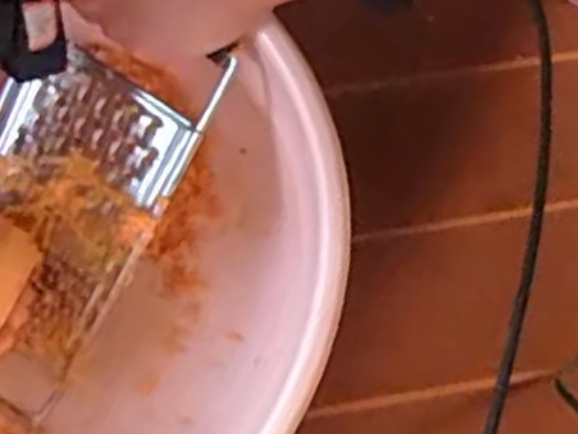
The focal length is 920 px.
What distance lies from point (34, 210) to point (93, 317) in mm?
69

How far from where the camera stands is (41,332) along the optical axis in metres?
0.555

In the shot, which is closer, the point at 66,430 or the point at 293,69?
the point at 293,69

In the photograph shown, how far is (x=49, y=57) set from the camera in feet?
1.520

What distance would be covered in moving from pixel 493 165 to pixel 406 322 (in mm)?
114

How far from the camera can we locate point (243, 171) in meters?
0.587

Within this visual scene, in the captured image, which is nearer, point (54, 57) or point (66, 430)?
point (54, 57)

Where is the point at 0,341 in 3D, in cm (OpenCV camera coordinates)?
(-15.1, 6.5, 51.0)

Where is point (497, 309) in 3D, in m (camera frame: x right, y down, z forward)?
(0.130, 0.058, 0.569)

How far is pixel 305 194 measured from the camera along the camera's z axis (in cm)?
46.5

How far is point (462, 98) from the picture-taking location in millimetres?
590

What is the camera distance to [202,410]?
568 millimetres

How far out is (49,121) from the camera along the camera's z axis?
0.521 m

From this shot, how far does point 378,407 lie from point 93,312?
180 mm

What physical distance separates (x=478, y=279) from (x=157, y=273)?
0.654ft

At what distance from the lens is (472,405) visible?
1.844 ft

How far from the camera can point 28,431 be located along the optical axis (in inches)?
22.44

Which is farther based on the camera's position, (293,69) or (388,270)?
(388,270)

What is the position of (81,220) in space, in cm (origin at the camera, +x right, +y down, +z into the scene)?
(-11.5, 0.1, 53.0)

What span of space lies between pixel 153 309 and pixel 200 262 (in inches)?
1.56

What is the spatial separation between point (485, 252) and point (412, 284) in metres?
0.051
